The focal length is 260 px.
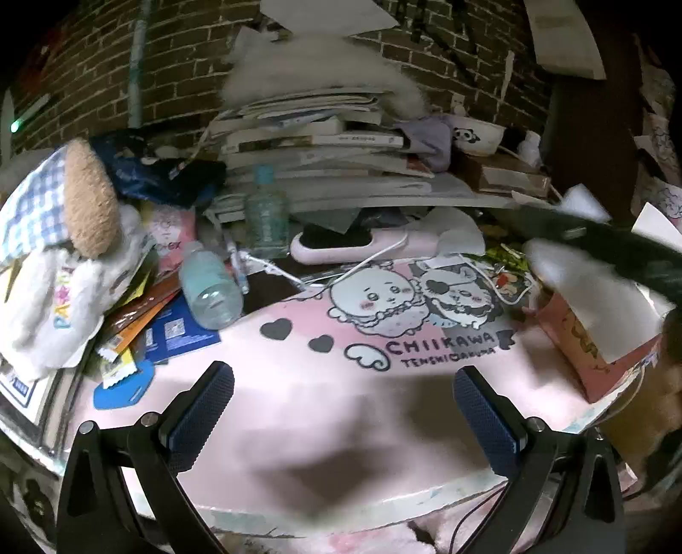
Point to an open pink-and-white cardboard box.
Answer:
(597, 341)

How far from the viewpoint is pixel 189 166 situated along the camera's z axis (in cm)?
21.9

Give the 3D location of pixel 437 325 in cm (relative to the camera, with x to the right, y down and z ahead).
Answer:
(9.9, 3.5, 25.2)

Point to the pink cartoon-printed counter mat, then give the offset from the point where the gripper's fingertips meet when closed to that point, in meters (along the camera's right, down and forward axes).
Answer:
[341, 383], offset (0.001, 0.037, 0.065)

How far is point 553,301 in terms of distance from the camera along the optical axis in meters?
0.244

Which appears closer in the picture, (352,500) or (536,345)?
(352,500)

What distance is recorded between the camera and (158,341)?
194mm

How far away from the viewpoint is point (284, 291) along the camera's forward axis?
0.268 meters

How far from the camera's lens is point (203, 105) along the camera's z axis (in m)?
0.446

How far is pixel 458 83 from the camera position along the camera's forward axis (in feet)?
1.554

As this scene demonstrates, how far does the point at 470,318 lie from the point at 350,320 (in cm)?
13.6

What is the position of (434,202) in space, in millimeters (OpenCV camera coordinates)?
(124, -118, 319)

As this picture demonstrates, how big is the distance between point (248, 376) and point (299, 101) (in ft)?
1.085

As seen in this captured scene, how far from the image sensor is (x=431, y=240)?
0.335 meters

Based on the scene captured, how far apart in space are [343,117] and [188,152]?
0.859ft

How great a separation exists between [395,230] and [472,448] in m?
0.264

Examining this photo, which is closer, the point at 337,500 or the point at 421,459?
the point at 337,500

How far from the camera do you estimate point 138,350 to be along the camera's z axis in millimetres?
180

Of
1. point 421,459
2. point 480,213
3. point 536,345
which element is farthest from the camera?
point 480,213
